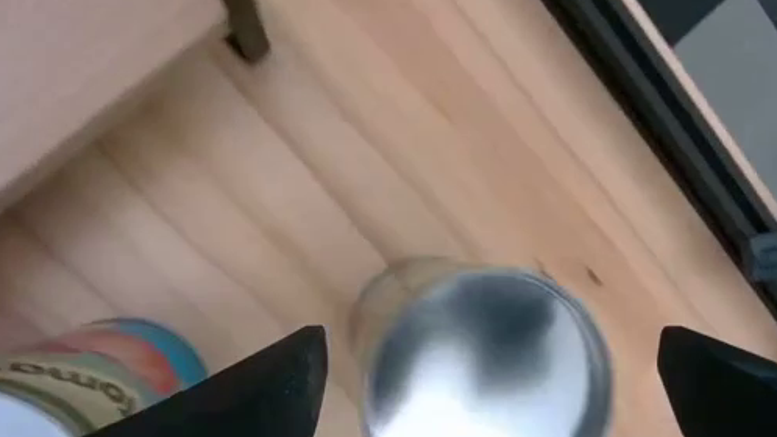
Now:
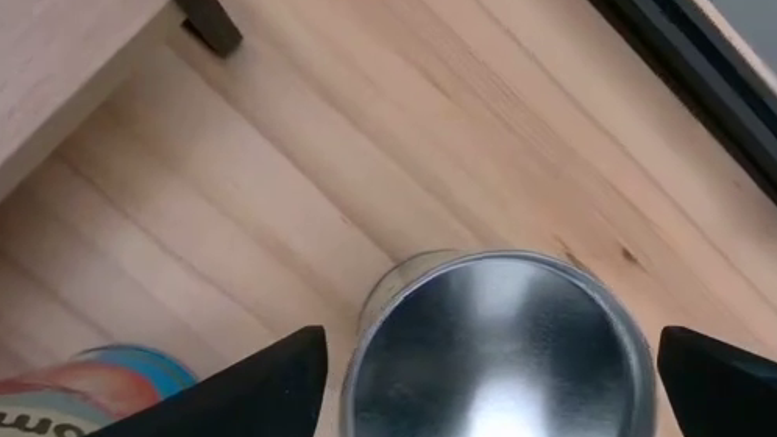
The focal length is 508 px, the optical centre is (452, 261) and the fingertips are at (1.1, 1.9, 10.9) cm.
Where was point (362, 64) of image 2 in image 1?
[375, 80]
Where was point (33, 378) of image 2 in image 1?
[67, 342]
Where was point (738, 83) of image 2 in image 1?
[696, 135]
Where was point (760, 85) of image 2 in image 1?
[713, 138]
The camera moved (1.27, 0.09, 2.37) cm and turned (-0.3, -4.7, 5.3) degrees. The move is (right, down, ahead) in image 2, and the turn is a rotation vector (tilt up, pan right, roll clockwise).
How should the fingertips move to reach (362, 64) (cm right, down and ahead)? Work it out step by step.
Same point in image 1: (375, 80)
Lens distortion: small
Without the rotation = (375, 80) rotated by (0.3, 4.7, -5.3) degrees = (401, 85)
Shift in x = 401 - 362 = 39 px
Pixels from centre = 401 - 452 = -51 px
Depth = (focal length * move right - pixels from centre * move ahead) / shift = (508 * 1.27 - (-51) * 2.37) / 39 = (645.16 - (-120.87)) / 39 = 766.03 / 39 = 19.6 cm
Right of the camera = (x - centre x) * depth / focal length = (362 - 452) * 19.6 / 508 = -3.5 cm
Down from the camera = (y - centre y) * depth / focal length = (64 - 261) * 19.6 / 508 = -7.6 cm
Offset = (right, down, depth) - fingertips = (-3.5, -7.6, 19.6) - (1.1, 1.9, 10.9) = (-4.6, -9.5, 8.7) cm
Would closing now pinch that exact spot? no
